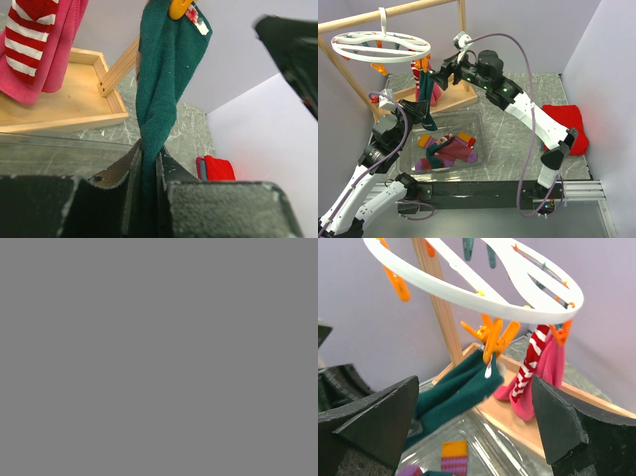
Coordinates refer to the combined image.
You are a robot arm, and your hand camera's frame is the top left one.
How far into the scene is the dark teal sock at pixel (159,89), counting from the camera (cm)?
~13.3 cm.

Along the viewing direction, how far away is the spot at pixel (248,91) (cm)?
~95.8 cm.

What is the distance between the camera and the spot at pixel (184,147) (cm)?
~79.9 cm.

